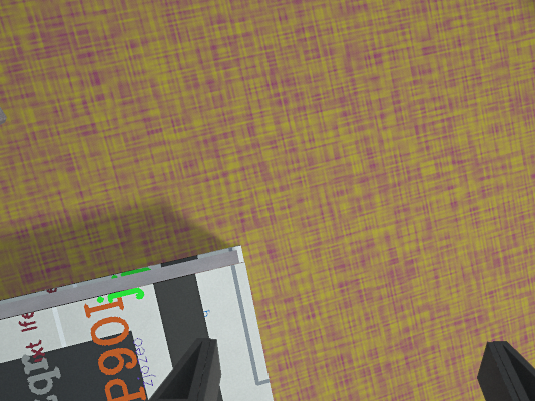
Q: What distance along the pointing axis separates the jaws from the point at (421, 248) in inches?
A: 3.9 inches
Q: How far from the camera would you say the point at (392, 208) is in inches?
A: 8.0 inches
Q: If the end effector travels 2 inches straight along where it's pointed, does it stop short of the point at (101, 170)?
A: yes
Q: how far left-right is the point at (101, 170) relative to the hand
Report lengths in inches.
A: 3.6 inches to the left
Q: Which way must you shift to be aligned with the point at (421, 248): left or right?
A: right
